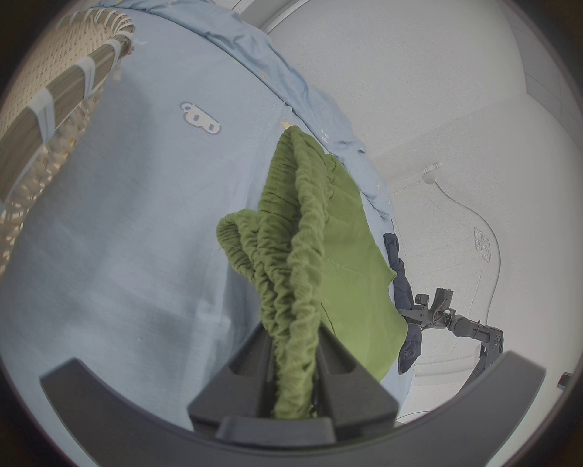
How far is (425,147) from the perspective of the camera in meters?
1.075

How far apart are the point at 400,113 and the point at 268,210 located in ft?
5.871

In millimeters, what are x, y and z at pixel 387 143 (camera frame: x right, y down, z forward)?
(1004, -946, 1343)

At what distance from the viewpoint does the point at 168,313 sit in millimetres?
71

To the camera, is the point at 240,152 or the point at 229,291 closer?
the point at 229,291

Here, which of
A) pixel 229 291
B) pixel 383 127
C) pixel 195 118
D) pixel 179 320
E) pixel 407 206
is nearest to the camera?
pixel 179 320

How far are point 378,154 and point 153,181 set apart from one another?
1934 mm

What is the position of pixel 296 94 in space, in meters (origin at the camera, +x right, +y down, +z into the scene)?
(0.013, -0.368, 0.330)

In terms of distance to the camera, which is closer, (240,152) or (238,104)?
(240,152)

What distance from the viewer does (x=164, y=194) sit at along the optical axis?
0.090 meters

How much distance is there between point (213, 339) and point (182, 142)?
0.517ft

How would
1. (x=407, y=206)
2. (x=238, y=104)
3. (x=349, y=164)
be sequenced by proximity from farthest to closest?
(x=407, y=206) > (x=349, y=164) > (x=238, y=104)

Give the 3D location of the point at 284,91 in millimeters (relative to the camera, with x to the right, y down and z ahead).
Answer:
(-17, -358, 313)

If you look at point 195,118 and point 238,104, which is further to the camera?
point 238,104

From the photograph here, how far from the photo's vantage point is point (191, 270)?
3.57 inches

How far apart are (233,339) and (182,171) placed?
132 millimetres

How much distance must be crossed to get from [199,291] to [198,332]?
2.6 centimetres

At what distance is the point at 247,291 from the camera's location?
0.116 meters

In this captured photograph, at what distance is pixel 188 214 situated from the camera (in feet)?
0.329

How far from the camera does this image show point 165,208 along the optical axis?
0.088 meters

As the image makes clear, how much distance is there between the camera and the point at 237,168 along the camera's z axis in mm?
150

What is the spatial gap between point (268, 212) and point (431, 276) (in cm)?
111.3

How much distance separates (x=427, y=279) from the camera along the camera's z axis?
743 mm
